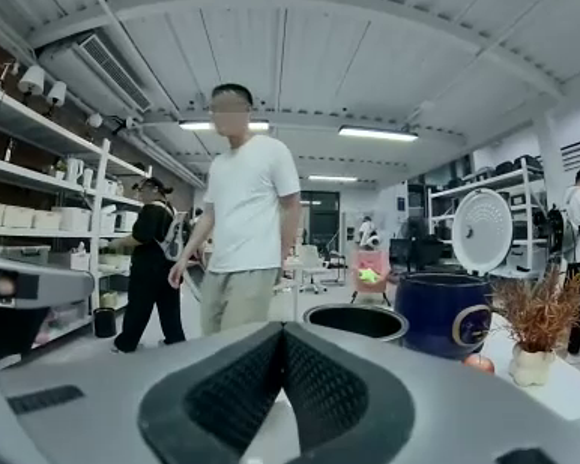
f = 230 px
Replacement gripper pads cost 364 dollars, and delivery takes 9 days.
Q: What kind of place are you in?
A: An indoor workshop or lab
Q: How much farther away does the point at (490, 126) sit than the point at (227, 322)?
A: 1.80 metres
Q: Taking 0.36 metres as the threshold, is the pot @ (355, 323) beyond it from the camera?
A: yes
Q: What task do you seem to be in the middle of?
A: Unclear; your gripper is empty near a cooker
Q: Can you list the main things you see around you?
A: I see people, shelves of containers, a dark blue cooker with its lid open, a dark round pot, a dried plant in a pale vase and some chairs.
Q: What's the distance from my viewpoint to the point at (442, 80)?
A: 2.02 metres
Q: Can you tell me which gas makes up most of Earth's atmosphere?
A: Nitrogen
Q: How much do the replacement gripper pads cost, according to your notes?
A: 364 dollars
